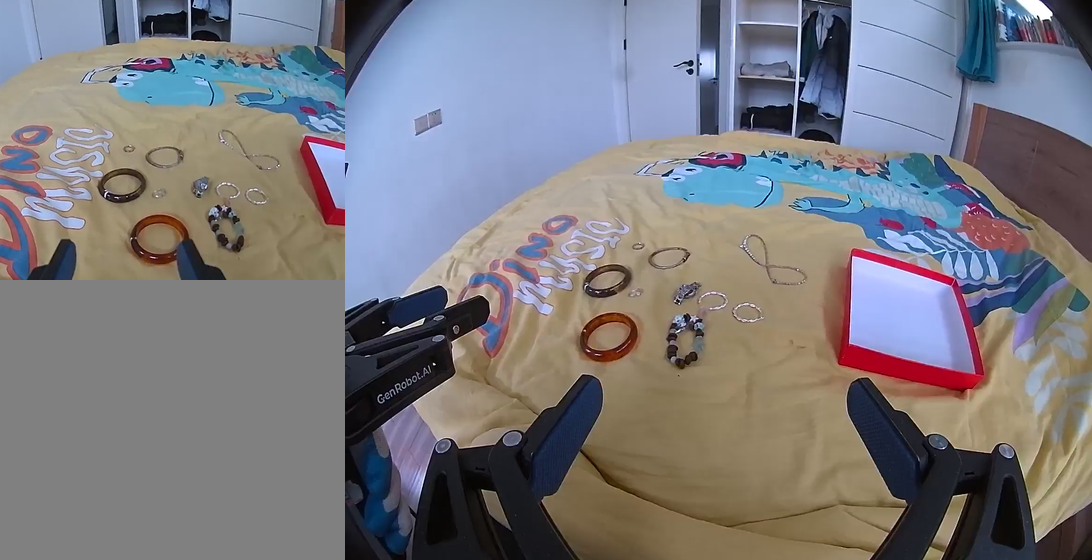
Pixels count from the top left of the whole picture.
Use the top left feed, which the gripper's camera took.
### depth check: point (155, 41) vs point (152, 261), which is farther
Point (155, 41) is the more distant one.

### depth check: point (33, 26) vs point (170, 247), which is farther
Point (33, 26) is the more distant one.

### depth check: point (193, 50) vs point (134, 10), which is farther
Point (134, 10) is the more distant one.

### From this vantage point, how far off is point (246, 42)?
Point (246, 42) sits about 165 cm away.

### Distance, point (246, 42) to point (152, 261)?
Roughly 173 cm.

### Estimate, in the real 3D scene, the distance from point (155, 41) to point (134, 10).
About 45 cm apart.

